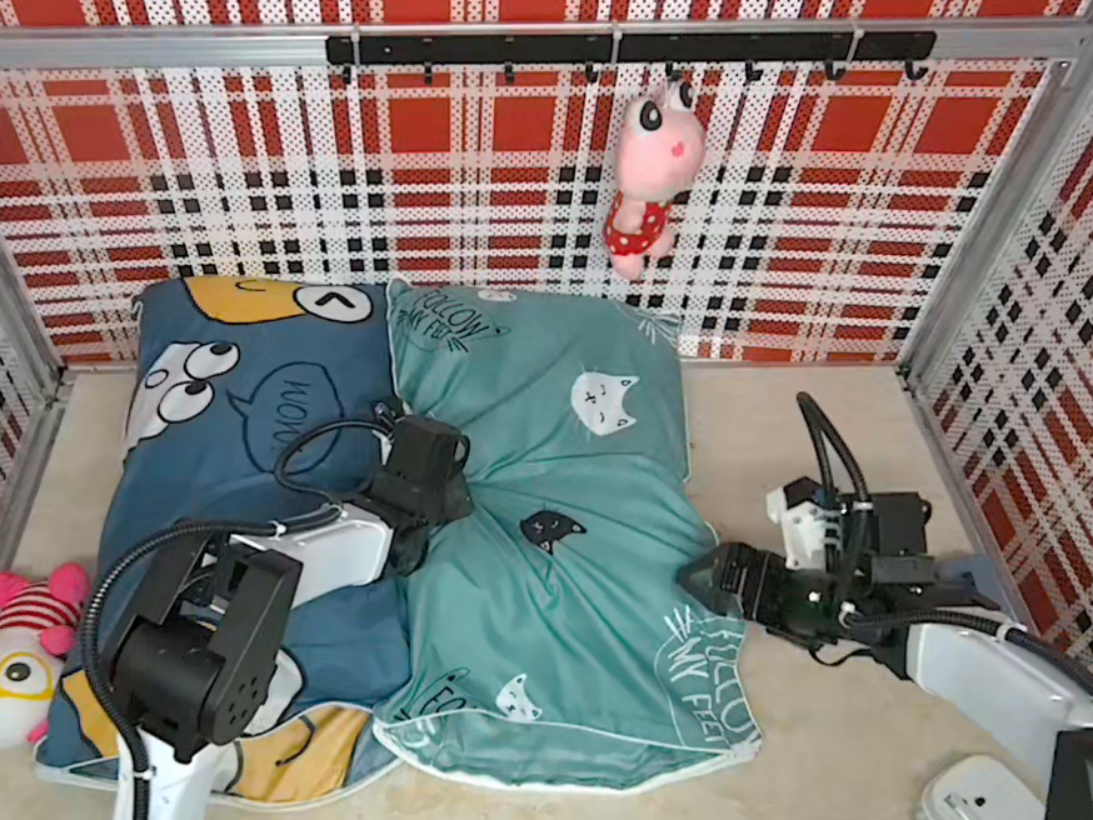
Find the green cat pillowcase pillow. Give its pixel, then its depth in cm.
(560, 634), 90.8 cm
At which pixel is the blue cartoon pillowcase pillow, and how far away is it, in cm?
(249, 399), 99.6 cm
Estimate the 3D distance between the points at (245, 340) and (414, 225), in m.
0.26
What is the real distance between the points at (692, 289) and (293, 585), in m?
0.81
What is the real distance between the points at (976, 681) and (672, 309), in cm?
74.3
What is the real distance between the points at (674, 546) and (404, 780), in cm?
35.4
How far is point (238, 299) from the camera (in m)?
1.13
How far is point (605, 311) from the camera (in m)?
1.22
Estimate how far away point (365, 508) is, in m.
0.80
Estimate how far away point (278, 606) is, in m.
0.58
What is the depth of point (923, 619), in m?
0.64
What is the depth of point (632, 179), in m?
0.95
